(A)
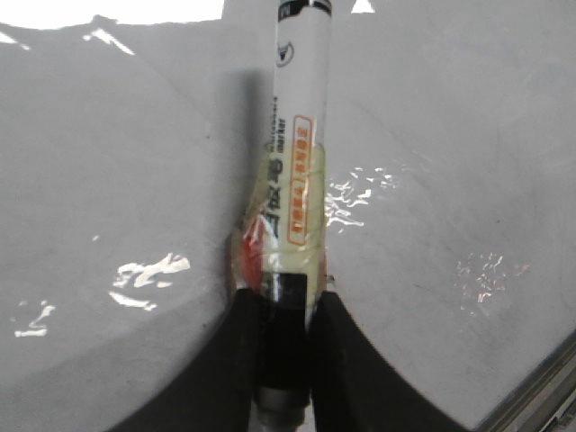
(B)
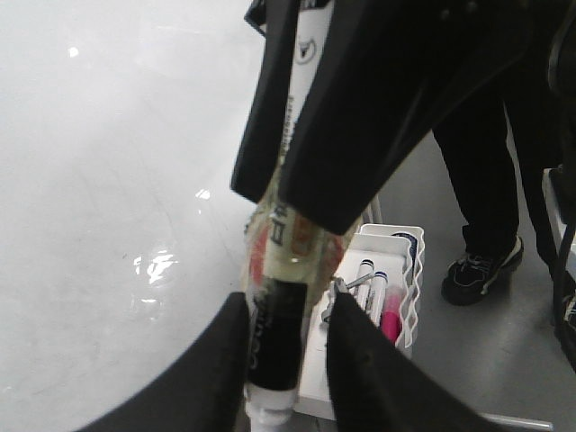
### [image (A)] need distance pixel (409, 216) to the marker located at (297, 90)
Approximately 8.8 cm.

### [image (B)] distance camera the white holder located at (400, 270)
It's roughly 48.5 cm from the lens.

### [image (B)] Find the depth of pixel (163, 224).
I'd estimate 22.7 cm.

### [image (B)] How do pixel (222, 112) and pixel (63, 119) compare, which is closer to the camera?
Pixel (63, 119) is the nearer one.

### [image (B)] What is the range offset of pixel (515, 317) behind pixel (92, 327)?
That's about 105.8 cm.

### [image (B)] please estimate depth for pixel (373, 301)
Roughly 44.0 cm from the viewpoint.

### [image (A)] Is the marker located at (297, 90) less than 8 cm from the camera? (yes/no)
No.

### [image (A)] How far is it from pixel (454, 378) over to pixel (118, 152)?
Straight line: 13.8 cm.

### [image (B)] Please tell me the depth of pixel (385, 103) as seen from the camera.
Pixel (385, 103) sits about 10.8 cm away.

